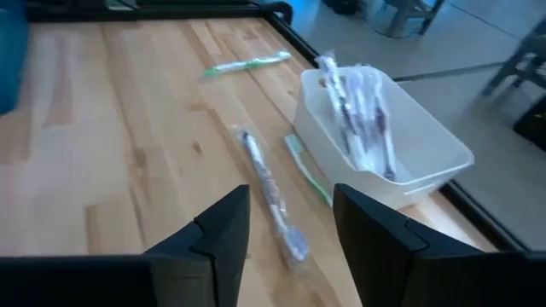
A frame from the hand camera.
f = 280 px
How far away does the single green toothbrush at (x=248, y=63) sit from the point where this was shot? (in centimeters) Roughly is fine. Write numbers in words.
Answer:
Forty-nine centimetres
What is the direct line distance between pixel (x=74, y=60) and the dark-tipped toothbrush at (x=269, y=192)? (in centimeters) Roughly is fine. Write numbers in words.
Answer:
Thirty-seven centimetres
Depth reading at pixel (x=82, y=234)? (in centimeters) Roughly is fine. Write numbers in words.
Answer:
Twenty-five centimetres
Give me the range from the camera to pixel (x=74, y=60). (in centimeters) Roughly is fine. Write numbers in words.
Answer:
Forty-three centimetres
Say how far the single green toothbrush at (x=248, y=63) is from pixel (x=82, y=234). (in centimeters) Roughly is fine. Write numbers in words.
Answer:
Thirty-six centimetres
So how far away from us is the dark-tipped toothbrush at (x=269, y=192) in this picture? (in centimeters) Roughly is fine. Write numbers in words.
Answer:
Thirty-two centimetres
